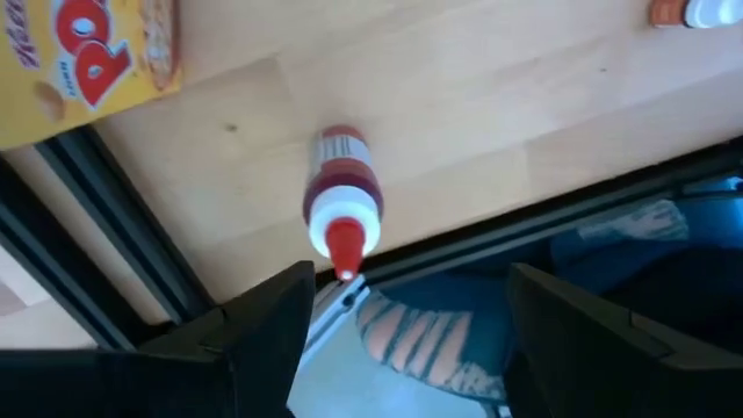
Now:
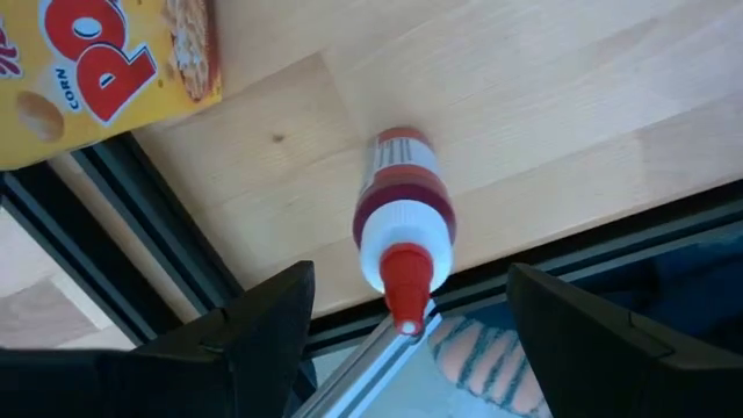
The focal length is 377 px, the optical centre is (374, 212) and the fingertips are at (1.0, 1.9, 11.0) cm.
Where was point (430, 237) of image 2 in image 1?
[365, 214]
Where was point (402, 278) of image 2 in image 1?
[342, 244]
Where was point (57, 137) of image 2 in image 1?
[60, 119]
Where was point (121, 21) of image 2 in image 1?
[109, 21]
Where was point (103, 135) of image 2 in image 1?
[91, 118]
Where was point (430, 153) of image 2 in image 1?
[365, 149]
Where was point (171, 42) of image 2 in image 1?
[144, 38]
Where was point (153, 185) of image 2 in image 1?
[108, 168]
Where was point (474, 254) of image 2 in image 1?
[398, 235]
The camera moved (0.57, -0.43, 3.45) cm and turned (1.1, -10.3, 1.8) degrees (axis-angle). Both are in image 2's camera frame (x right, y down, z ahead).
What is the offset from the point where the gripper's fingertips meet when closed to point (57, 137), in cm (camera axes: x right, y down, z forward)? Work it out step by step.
Match in image 1: (60, 119)
Lens distortion: small
With the camera's turn undone = (60, 119) rotated by (-1.1, 10.3, -1.8) degrees = (160, 145)
Parallax in x = 160 − 57 = 103 px
Pixels from centre = 160 − 374 = -214 px
Depth = (focal length × move right − pixels from centre × move ahead) / parallax = (377 × 0.57 − (-214) × 3.45) / 103 = (214.89 − (-738.3)) / 103 = 953.19 / 103 = 9.3 cm
Right of the camera = (x − centre x) × depth / focal length = (57 − 374) × 9.3 / 377 = -7.8 cm
Down from the camera = (y − centre y) × depth / focal length = (137 − 212) × 9.3 / 377 = -1.9 cm
From the fingertips = (right, down, depth) − fingertips = (-7.8, -1.9, 9.3) − (1.0, 1.9, 11.0) = (-8.8, -3.8, -1.7) cm
Is that point where the fingertips would close? no
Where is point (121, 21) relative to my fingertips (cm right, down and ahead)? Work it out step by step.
Match in image 1: (109, 21)
Lens distortion: small
With the camera's turn undone = (109, 21) rotated by (-1.1, 10.3, -1.8) degrees = (197, 55)
Parallax in x = 197 − 121 = 76 px
Pixels from centre = 197 − 374 = -177 px
Depth = (focal length × move right − pixels from centre × move ahead) / parallax = (377 × 0.57 − (-177) × 3.45) / 76 = (214.89 − (-610.65)) / 76 = 825.54 / 76 = 10.9 cm
Right of the camera = (x − centre x) × depth / focal length = (121 − 374) × 10.9 / 377 = -7.3 cm
Down from the camera = (y − centre y) × depth / focal length = (21 − 212) × 10.9 / 377 = -5.5 cm
From the fingertips = (right, down, depth) − fingertips = (-7.3, -5.5, 10.9) − (1.0, 1.9, 11.0) = (-8.3, -7.4, -0.1) cm
Is that point where the fingertips would close? no
